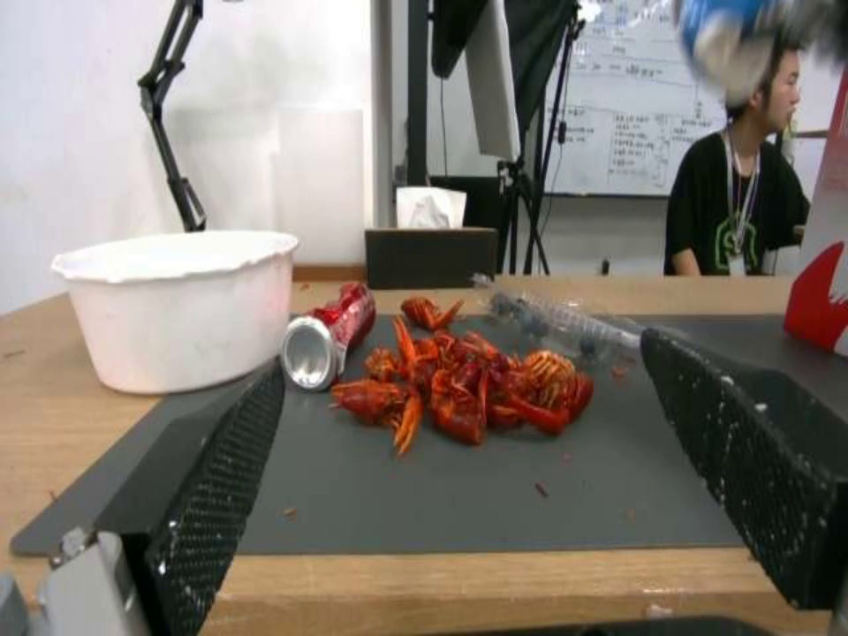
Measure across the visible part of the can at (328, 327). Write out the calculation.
Actual size ≈ 12.4 cm
Edge pixels: (293, 382), (359, 282)
Size in the image = √((359 − 293)² + (382 − 282)²) = 120 px
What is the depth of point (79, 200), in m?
0.796
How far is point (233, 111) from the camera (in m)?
0.785
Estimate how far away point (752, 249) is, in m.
1.760
